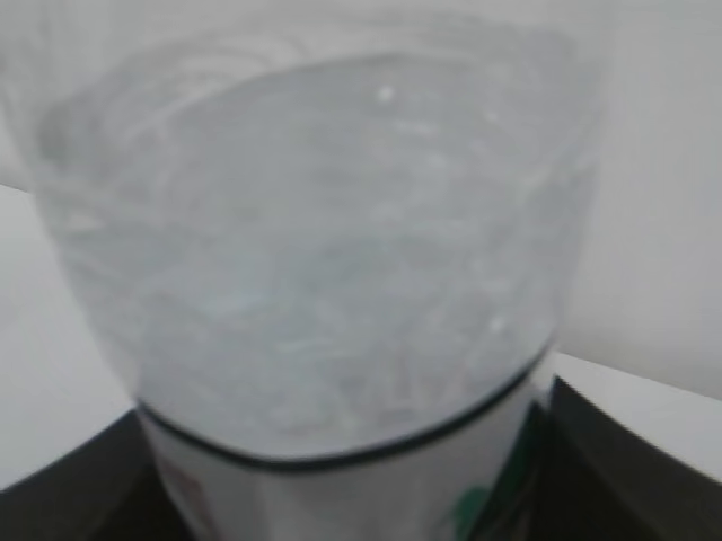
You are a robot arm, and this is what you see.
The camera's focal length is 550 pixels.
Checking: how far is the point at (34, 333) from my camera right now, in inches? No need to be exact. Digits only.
11

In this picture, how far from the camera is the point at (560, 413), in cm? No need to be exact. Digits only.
9

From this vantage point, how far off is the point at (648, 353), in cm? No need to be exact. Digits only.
22

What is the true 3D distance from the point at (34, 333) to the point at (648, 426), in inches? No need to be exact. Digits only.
11

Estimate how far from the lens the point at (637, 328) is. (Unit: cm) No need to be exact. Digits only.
21

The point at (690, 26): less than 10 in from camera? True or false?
True

